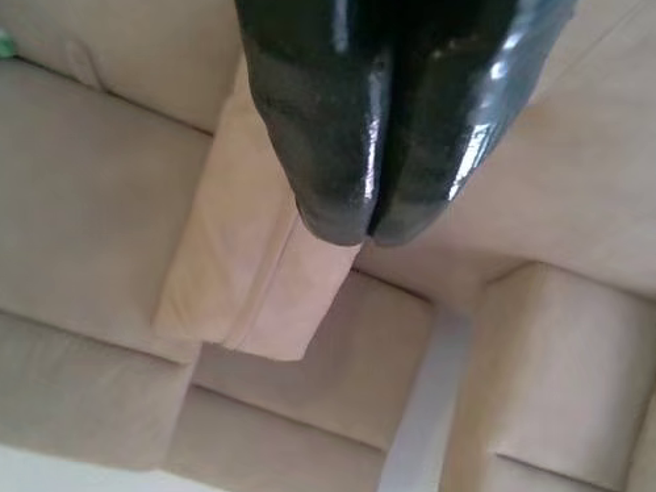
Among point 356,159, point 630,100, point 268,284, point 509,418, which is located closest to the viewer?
point 356,159

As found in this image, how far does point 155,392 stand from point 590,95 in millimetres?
792

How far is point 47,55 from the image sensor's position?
875 millimetres

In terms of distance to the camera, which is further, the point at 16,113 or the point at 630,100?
the point at 16,113

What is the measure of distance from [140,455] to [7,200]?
0.48m

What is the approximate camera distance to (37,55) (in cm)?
88.2

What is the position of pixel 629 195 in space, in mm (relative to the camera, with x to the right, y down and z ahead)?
(465, -77, 830)

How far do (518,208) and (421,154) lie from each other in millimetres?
913

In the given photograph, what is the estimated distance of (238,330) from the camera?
33.39 inches

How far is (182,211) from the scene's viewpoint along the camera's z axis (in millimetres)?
919

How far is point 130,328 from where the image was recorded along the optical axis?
90.0 centimetres

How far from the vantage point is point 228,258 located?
2.580 ft

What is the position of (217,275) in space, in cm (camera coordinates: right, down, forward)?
(-16.5, 4.6, 80.1)

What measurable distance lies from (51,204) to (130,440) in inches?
16.44

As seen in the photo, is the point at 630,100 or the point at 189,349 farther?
the point at 189,349

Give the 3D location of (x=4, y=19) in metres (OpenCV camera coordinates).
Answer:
(-0.491, -0.344, 0.825)

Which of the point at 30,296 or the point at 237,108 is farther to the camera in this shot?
the point at 30,296

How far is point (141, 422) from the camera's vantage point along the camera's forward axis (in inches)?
34.85

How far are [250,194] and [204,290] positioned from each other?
0.18 m

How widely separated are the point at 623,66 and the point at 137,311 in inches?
30.83

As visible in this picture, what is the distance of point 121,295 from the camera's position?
89.8cm

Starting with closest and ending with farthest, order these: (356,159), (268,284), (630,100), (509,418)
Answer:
(356,159) < (630,100) < (268,284) < (509,418)

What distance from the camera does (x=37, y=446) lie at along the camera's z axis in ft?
2.82
